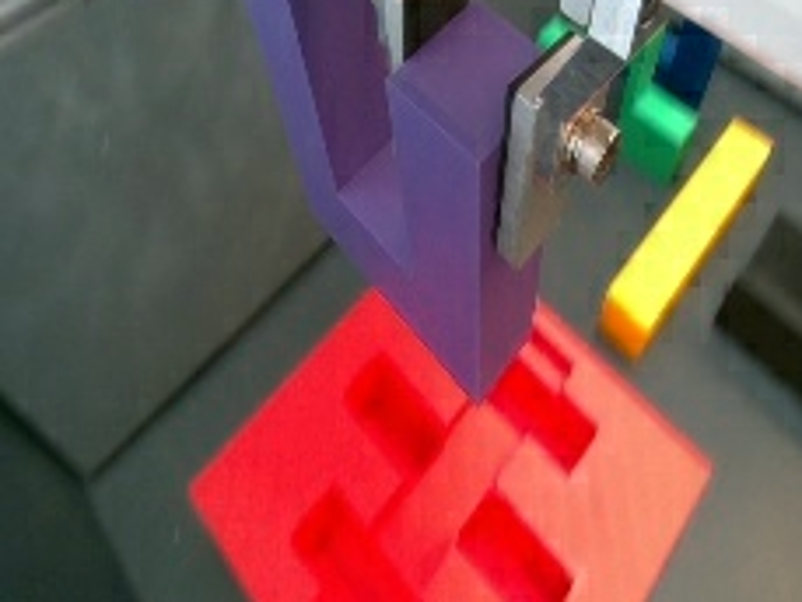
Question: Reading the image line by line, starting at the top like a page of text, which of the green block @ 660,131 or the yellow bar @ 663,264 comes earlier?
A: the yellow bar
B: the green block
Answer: B

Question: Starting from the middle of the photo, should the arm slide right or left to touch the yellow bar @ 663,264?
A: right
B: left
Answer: A

